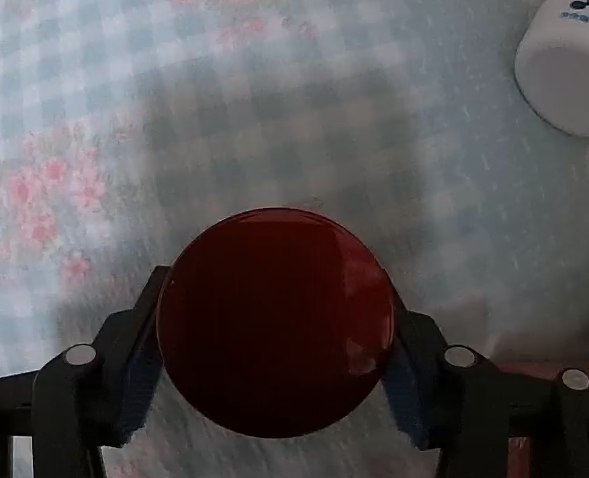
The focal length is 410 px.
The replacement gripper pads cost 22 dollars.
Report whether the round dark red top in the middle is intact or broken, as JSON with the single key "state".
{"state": "intact"}
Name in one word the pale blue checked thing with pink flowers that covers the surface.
Tablecloth
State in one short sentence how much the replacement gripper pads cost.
The replacement gripper pads cost 22 dollars.
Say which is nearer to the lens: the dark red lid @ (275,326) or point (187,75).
the dark red lid @ (275,326)
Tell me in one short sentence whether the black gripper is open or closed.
The gripper is partly open, with its fingers apart on either side of the round object.
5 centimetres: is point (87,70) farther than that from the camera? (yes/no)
yes
